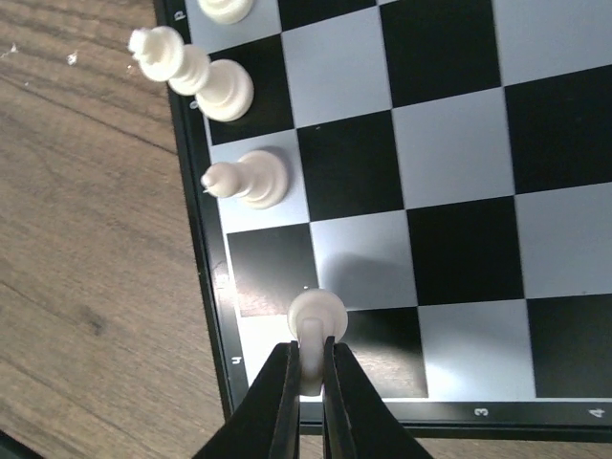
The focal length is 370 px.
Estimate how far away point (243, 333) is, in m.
0.139
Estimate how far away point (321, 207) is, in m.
0.125
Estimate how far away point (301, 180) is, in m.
0.126
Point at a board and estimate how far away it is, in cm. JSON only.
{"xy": [438, 129], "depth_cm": 11.3}
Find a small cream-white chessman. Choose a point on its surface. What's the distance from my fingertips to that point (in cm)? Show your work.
Where the fingertips would meet: pixel (310, 364), depth ~ 9.5 cm
Small cream-white chessman: pixel (220, 83), depth ~ 11.4 cm
Forward = object depth - fingertip depth = 11.4 - 9.5 = 1.9 cm
Right of the fingertips ~ -2.7 cm
Down from the fingertips ~ -7.9 cm
Distance = sqrt(forward**2 + right**2 + down**2) = sqrt(1.9**2 + (-2.7)**2 + (-7.9)**2) = 8.6 cm
